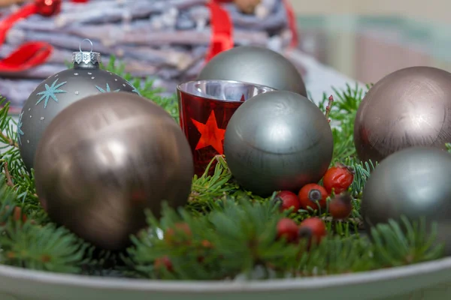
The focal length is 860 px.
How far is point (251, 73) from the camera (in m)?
0.56
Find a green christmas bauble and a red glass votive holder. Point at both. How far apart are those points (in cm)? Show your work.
Green christmas bauble: at (62, 98), depth ≈ 47.9 cm
Red glass votive holder: at (210, 114), depth ≈ 50.3 cm
Offset in the image plane ≈ 8.2 cm
Depth offset = 50.3 − 47.9 = 2.4 cm
Straight-line distance = √(offset in the image plane² + depth offset²) = √(8.2² + 2.4²) = 8.5 cm
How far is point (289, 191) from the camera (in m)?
0.47
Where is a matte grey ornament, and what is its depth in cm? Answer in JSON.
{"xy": [111, 167], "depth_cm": 40.3}
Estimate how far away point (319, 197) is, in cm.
45.4
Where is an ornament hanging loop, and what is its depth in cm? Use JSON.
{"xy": [86, 58], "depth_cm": 50.0}
